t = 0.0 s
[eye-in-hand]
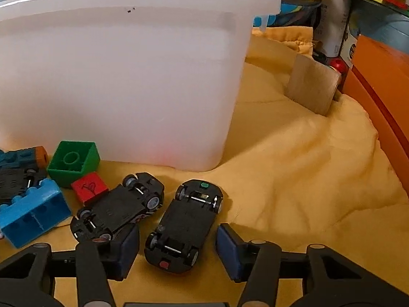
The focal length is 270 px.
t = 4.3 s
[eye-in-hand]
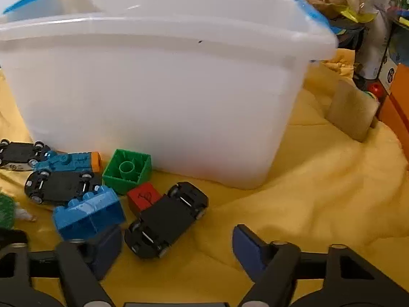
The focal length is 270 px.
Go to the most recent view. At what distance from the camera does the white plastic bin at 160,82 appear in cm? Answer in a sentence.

Measured from the camera, the white plastic bin at 160,82 is 16.8 centimeters away.

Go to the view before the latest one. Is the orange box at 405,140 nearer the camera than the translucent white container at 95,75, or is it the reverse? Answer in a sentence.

Between the orange box at 405,140 and the translucent white container at 95,75, the one more in the foreground is the translucent white container.

